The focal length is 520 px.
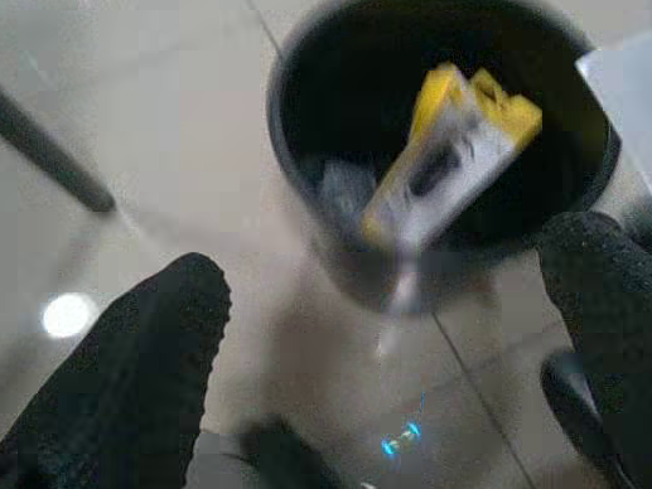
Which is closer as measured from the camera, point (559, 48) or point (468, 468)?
point (559, 48)

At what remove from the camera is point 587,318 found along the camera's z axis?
0.274ft

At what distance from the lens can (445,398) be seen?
0.547 meters

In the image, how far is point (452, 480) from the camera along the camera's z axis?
0.518 meters

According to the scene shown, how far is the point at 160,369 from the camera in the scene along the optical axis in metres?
0.074

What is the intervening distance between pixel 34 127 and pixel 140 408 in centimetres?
49.2

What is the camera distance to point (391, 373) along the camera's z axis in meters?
0.559

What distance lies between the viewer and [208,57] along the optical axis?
718 mm

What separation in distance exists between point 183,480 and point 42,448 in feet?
0.097

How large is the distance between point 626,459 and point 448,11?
16.60 inches

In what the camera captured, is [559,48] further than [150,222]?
No

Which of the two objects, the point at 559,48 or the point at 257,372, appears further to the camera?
the point at 257,372

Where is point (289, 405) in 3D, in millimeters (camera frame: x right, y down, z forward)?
(-38, 171, 551)

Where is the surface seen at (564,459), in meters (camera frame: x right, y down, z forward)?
(0.243, 0.219, 0.516)

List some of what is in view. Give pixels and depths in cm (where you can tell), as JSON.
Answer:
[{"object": "yellow wrapper", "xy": [447, 156], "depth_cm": 44.7}, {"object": "black bin", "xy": [315, 93]}]

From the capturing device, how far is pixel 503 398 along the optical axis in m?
0.543

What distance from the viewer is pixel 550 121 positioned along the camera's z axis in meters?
0.435

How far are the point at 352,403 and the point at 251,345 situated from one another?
127 mm
